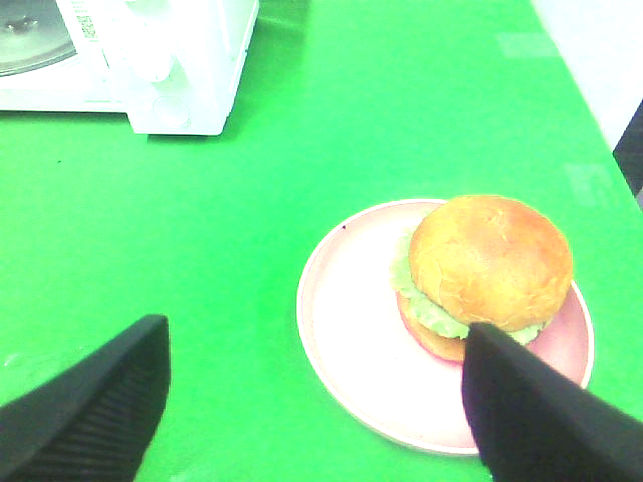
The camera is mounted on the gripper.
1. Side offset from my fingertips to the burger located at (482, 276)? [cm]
9.5 centimeters to the right
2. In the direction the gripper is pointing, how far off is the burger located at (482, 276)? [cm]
17.4 centimeters
